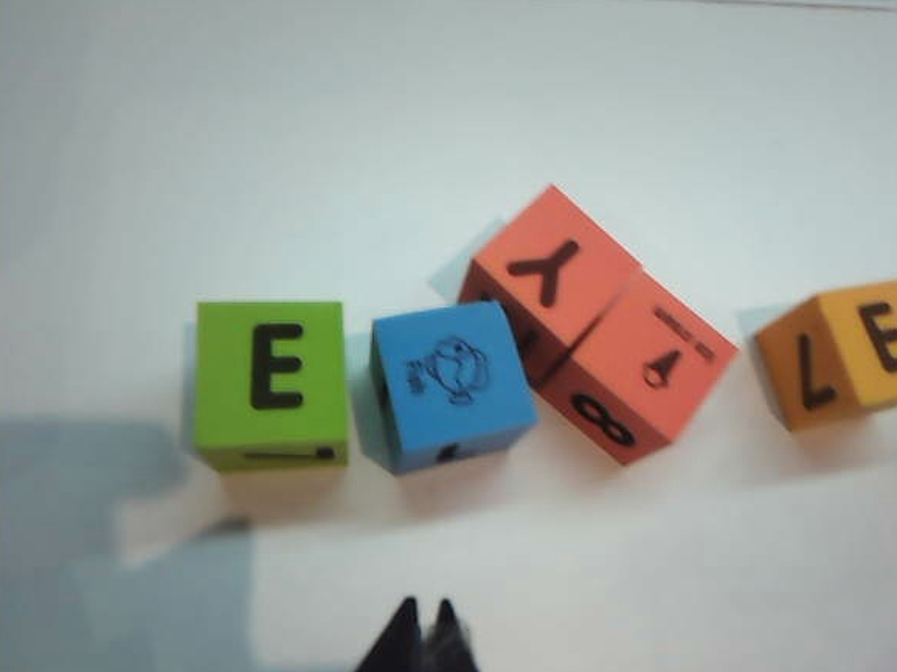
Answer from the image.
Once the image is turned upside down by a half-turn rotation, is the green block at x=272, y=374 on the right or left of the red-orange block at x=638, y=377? Right
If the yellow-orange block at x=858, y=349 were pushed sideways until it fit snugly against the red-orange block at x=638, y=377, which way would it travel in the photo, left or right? Left
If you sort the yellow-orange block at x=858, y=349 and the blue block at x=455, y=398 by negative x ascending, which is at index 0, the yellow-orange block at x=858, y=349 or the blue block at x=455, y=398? The yellow-orange block
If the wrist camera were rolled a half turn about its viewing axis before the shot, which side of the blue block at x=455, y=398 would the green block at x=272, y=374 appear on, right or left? Right
